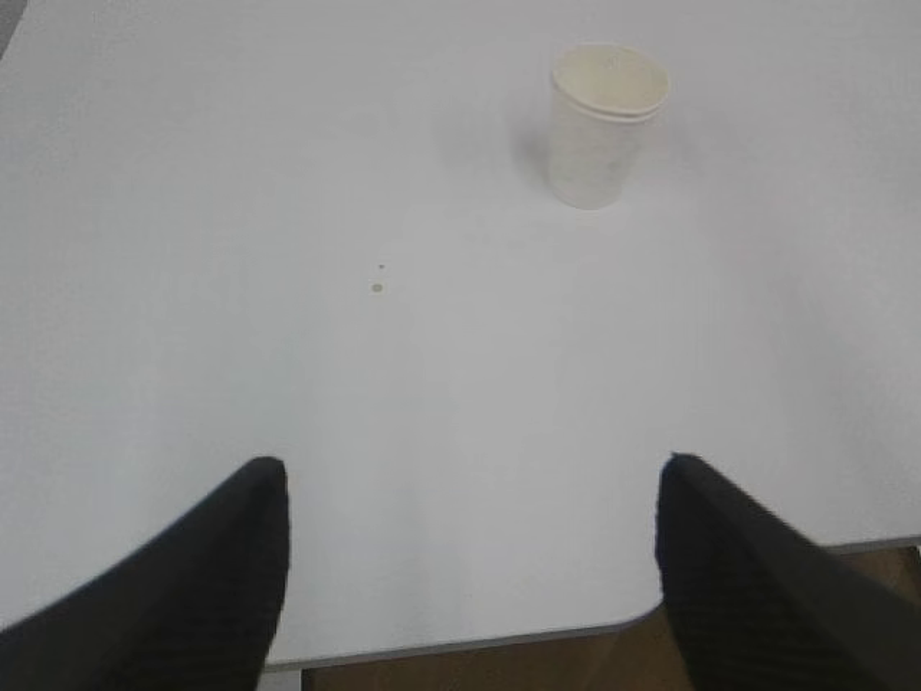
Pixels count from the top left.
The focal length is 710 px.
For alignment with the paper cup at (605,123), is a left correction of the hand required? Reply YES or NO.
NO
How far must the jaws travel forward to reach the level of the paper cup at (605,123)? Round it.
14 in
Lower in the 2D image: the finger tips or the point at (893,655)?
the point at (893,655)
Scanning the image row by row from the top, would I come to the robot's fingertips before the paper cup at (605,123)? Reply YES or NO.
NO
